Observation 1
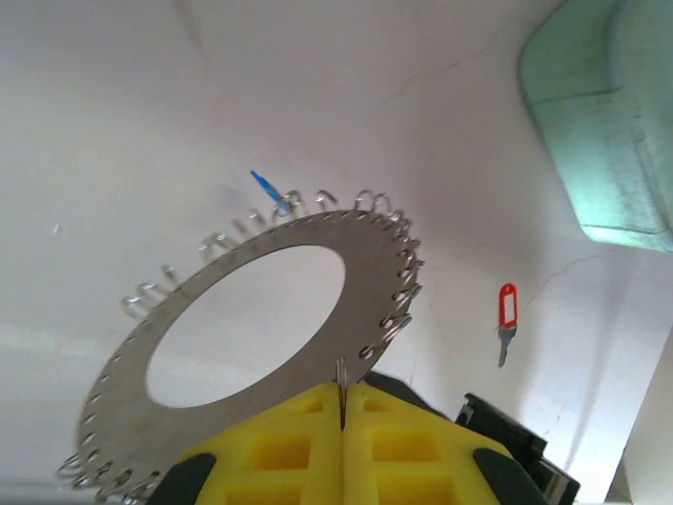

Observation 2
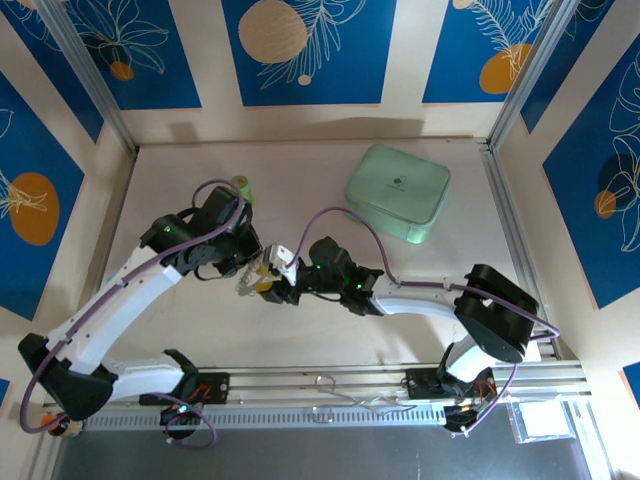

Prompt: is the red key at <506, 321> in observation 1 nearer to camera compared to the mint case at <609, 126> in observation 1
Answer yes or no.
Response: no

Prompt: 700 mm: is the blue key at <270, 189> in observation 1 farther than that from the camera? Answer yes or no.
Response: no

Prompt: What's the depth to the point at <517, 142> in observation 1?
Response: 398 mm

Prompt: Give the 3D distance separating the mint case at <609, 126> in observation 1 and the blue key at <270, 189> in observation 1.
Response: 286 mm

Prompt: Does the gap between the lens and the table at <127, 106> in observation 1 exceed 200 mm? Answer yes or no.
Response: yes

